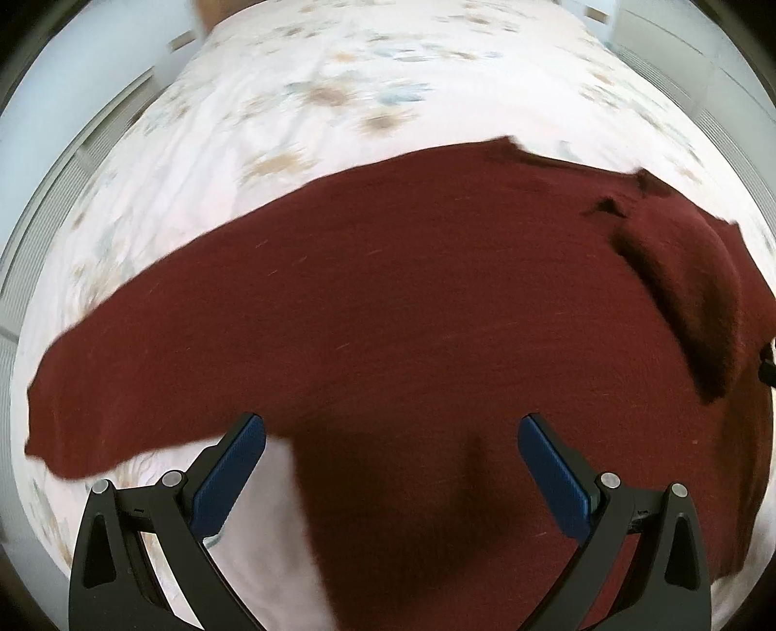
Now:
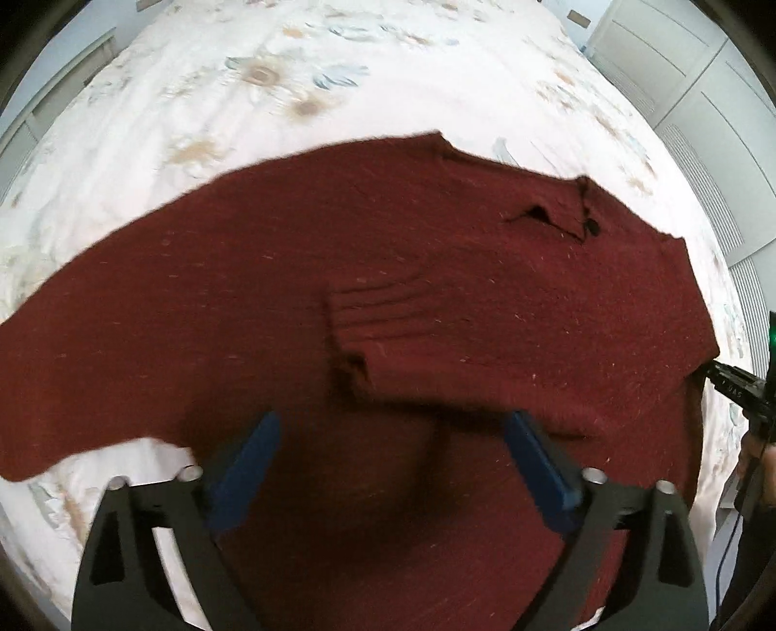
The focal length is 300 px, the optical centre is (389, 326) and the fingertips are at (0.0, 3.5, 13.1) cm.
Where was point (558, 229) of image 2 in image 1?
[627, 220]
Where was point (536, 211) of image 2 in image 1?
[606, 204]
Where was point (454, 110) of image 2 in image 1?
[517, 117]
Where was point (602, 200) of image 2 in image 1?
[661, 190]
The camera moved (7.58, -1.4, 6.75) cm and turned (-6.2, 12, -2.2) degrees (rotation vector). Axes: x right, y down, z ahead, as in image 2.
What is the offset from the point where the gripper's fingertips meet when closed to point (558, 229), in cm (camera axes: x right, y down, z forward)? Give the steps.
In image 1: (627, 220)
Lens distortion: too large to triangulate
Depth ≈ 17.8 cm
Right of the camera ≈ 11.9 cm
Down from the camera ≈ -6.8 cm
From the fingertips = (right, down, depth) − fingertips = (11.9, -6.8, 17.8) − (0.0, 3.5, 13.1) = (11.9, -10.3, 4.7) cm
Between the fingers? no
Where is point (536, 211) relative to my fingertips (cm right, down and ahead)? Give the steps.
In image 1: (606, 204)
Lens distortion: too large to triangulate
Depth ≈ 17.9 cm
Right of the camera ≈ 10.2 cm
Down from the camera ≈ -8.0 cm
From the fingertips = (right, down, depth) − fingertips = (10.2, -8.0, 17.9) − (0.0, 3.5, 13.1) = (10.2, -11.5, 4.8) cm
Between the fingers? no
